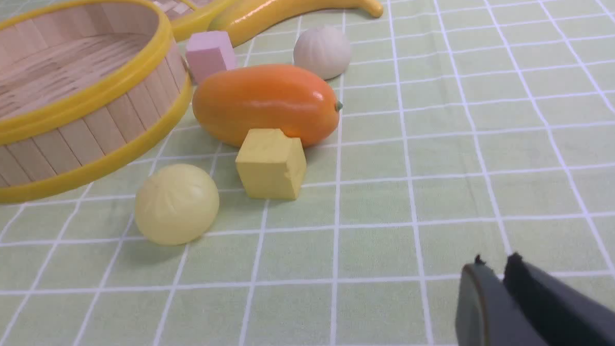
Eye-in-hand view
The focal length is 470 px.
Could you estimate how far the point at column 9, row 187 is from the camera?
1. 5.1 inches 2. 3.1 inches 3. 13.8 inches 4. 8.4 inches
3. 13.8 inches

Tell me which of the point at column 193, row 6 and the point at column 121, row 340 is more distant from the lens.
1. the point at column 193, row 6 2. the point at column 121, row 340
1. the point at column 193, row 6

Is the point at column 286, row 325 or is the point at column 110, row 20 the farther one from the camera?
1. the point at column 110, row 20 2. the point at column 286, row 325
1. the point at column 110, row 20

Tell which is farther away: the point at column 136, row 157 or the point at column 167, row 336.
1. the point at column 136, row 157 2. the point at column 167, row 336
1. the point at column 136, row 157

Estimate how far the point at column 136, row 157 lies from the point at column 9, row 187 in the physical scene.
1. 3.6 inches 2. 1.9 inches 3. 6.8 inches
1. 3.6 inches

